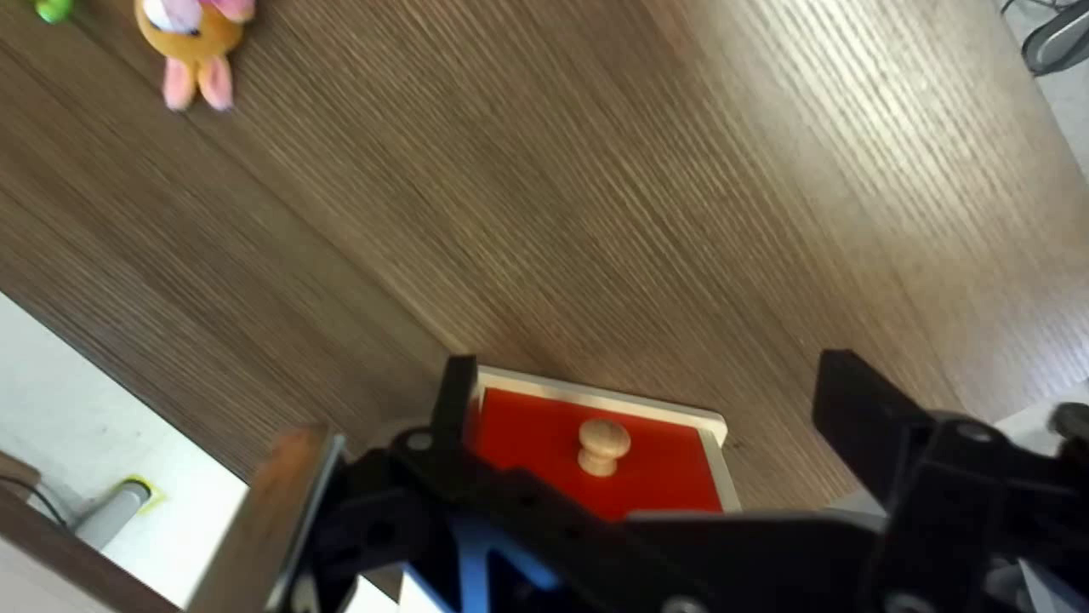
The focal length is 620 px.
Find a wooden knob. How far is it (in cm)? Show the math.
Pixel: (602, 435)
Edges: (602, 476), (606, 419)
Size in the image = √((606 − 602)² + (476 − 419)²) = 57 px
Actual size ≈ 2.7 cm
Depth = focal length × actual size / size in the image = 620 × 2.7 / 57 = 29.4 cm
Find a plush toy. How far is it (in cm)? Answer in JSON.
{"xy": [191, 28], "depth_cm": 26.6}
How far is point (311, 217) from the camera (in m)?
0.32
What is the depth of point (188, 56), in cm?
27.5
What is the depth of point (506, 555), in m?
0.09
